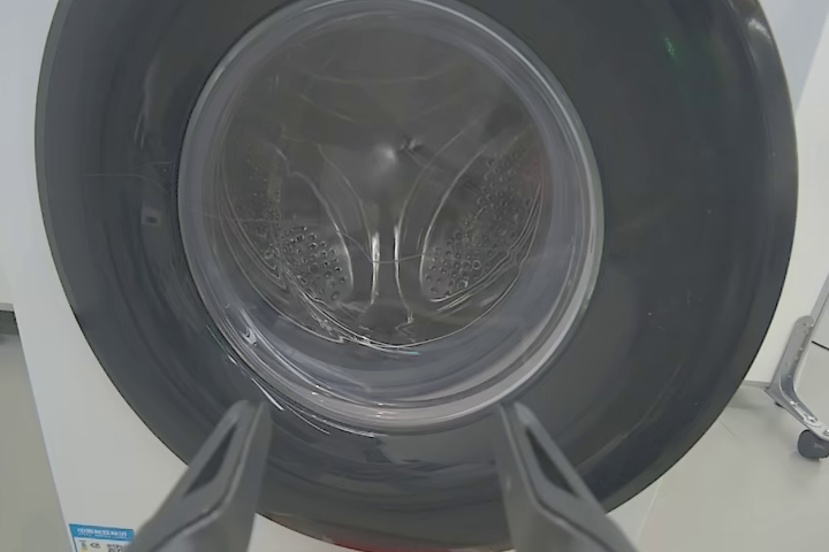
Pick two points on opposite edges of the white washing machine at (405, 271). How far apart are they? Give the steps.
Actual span: about 50.5 cm
Edge pixels: (8, 271), (783, 271)
Span in the image = 783 - 8 = 775 px
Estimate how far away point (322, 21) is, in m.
0.364
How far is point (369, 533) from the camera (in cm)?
41.5
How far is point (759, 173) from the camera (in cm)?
27.3
